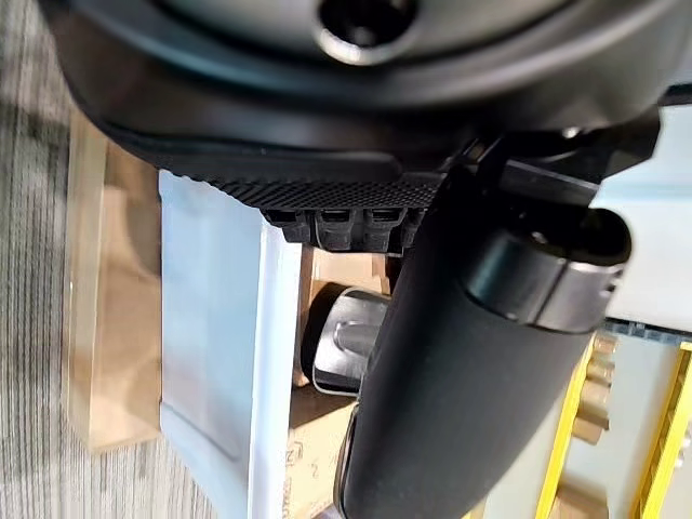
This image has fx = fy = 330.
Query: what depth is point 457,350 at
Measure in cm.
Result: 7 cm.
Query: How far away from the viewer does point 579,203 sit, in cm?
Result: 6 cm.
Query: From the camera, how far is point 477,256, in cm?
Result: 6 cm.
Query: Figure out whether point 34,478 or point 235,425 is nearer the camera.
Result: Point 235,425.
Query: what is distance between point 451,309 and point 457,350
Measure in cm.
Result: 1 cm.
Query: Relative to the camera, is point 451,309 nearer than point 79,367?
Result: Yes.
